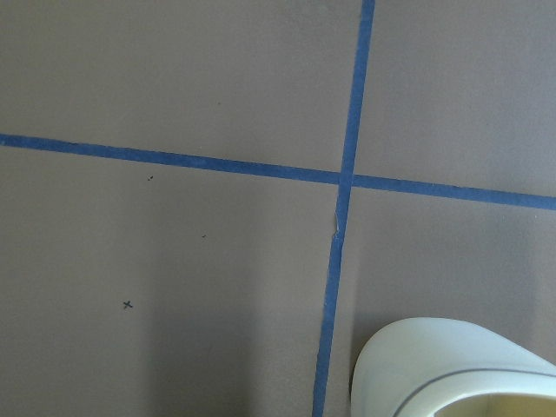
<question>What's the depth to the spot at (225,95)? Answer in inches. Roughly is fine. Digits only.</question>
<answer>13</answer>
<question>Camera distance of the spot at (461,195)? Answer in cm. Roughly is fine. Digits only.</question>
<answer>33</answer>
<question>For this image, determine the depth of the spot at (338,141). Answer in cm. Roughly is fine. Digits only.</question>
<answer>33</answer>
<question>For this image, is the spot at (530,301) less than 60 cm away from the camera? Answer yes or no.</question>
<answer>Yes.</answer>
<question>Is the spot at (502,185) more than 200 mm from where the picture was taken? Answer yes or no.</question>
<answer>Yes.</answer>
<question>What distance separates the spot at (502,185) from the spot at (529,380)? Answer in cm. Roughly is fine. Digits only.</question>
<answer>18</answer>
